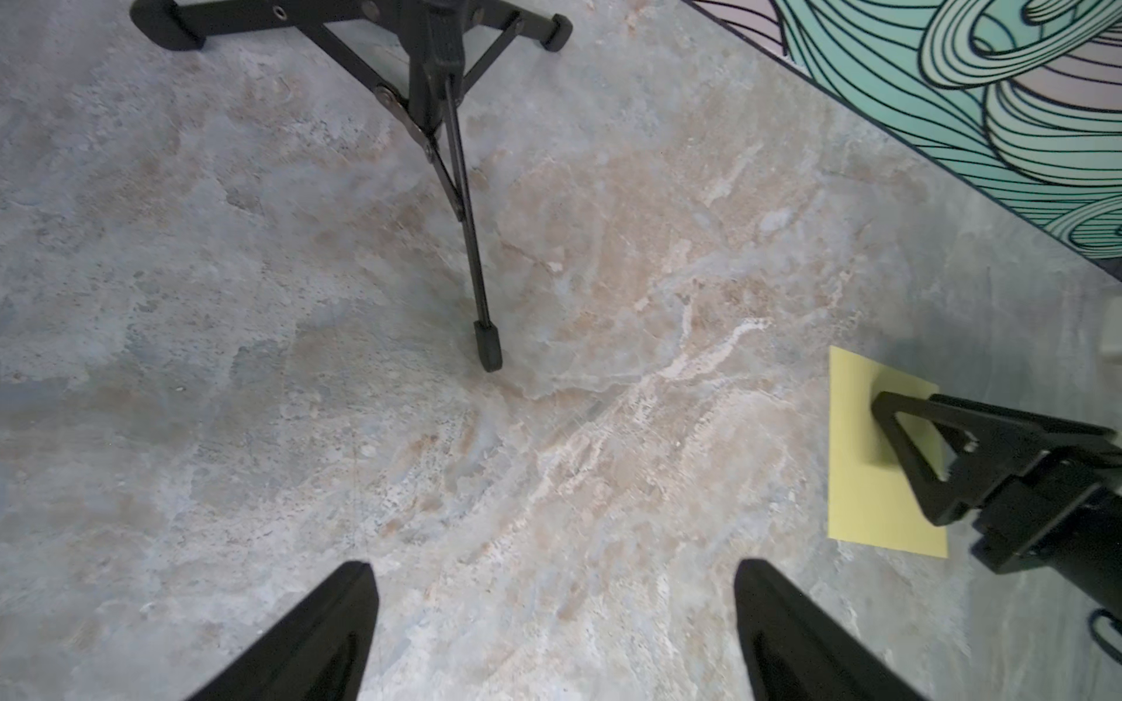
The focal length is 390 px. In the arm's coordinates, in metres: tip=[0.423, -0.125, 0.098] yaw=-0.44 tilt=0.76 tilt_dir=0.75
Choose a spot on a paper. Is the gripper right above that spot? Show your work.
Paper: pixel (874, 512)
Going straight down, the gripper lands at: (485, 517)
Gap right in the picture ≈ 0.265 m
Gap up in the picture ≈ -0.010 m
Picture right, in the arm's axes = (cos(yaw), sin(yaw)) = (cos(-0.44), sin(-0.44)) = (0.905, -0.426)
Picture up, in the arm's axes = (-sin(yaw), cos(yaw)) = (0.426, 0.905)
Move = gap right × picture right + gap up × picture up = 0.265 × (0.905, -0.426) + (-0.010) × (0.426, 0.905) = (0.236, -0.122) m
New position = tip + move = (0.423, -0.125) + (0.236, -0.122) = (0.659, -0.247) m
Distance to move = √(0.236² + (-0.122)²) = 0.266 m
Lined up (within 0.02 m)? 0.266 ≥ 0.02, so no
